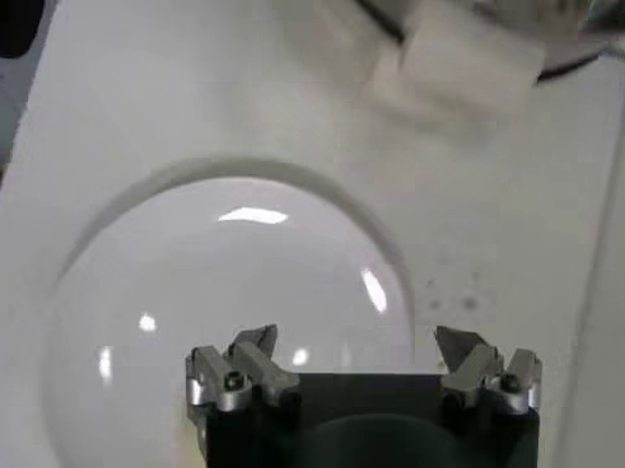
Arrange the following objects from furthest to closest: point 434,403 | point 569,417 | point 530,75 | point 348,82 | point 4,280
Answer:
point 569,417, point 348,82, point 4,280, point 530,75, point 434,403

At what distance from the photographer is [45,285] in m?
0.362

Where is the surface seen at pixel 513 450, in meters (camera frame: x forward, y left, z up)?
(0.124, -0.062, -0.066)

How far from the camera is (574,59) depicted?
0.838 feet

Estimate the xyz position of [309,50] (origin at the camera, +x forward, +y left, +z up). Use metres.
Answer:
(0.409, 0.002, 0.177)

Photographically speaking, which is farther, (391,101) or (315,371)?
(315,371)

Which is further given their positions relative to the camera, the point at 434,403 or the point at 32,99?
the point at 32,99

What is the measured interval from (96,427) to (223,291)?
0.153 metres

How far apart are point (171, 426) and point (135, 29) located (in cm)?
35.2

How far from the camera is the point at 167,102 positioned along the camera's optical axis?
384 millimetres

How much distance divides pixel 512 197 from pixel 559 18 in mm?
263

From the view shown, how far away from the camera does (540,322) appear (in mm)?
457

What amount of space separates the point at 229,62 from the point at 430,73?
0.750 feet

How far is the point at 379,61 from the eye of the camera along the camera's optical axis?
278 mm

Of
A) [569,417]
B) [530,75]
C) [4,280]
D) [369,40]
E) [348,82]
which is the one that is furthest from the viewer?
[569,417]

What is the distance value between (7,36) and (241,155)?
691mm

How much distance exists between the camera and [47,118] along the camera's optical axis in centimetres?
36.4

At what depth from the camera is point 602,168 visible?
0.473 metres

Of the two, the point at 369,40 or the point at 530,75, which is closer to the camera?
the point at 530,75

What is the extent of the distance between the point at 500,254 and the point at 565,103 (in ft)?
0.630

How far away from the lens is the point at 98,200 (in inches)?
14.62

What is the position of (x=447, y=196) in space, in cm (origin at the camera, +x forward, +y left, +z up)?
(43.5, -14.2, 3.9)

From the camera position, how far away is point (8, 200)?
0.357 metres
